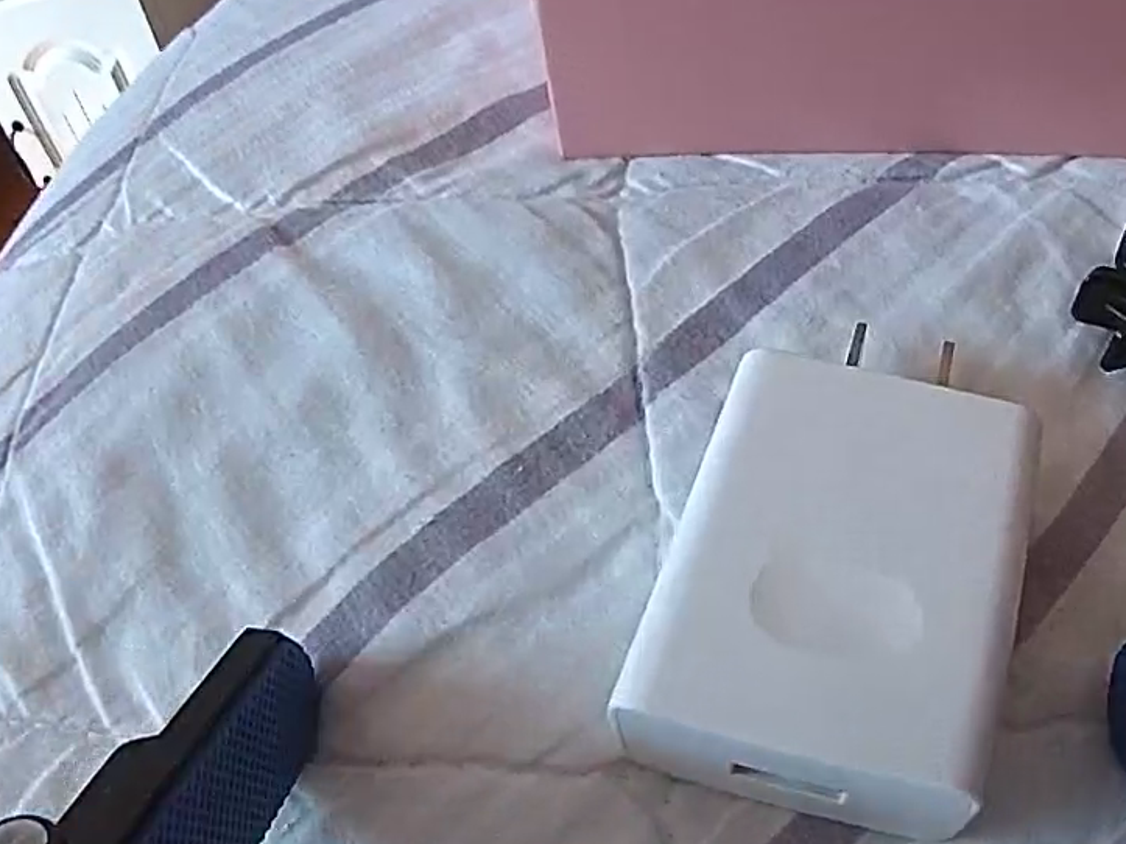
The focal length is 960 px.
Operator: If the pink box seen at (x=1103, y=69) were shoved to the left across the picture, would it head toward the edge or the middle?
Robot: the middle
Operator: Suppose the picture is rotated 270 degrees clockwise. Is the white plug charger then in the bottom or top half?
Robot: top
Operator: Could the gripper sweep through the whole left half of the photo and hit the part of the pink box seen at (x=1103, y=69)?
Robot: no
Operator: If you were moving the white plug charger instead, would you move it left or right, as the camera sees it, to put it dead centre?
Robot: left
